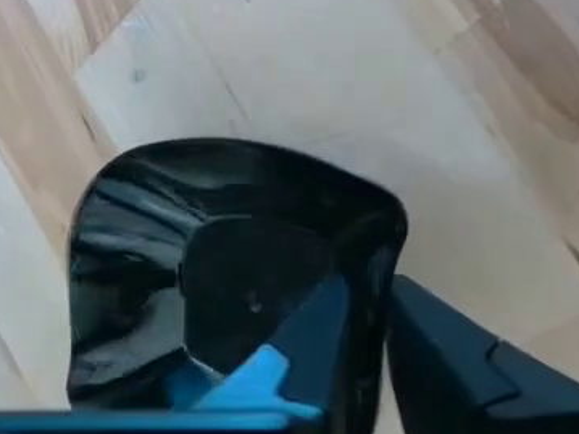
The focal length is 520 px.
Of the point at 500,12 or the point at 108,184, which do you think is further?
the point at 108,184

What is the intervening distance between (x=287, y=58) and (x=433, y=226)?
5.4cm

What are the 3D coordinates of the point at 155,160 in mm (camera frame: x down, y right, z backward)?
(-13, -31, -124)

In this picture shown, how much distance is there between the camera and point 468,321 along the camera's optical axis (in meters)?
0.082

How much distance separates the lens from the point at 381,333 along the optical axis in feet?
0.340

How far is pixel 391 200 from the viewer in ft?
0.387

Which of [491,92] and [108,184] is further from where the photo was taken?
[108,184]

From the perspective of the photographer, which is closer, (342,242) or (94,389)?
(342,242)

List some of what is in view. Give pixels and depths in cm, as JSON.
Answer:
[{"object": "rounded glossy black mini plate", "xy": [200, 281], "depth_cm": 11.9}]

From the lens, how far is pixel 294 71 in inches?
5.07

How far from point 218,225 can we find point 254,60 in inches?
1.77

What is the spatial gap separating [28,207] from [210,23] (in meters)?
0.091

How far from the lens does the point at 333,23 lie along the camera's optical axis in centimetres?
12.3

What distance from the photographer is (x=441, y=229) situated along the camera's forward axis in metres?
0.117

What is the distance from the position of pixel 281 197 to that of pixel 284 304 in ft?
0.075

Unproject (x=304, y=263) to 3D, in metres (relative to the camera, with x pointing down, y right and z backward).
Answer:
(0.010, 0.003, -0.111)

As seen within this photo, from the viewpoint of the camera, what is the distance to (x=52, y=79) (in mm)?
167

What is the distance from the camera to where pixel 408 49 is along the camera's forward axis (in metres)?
0.115
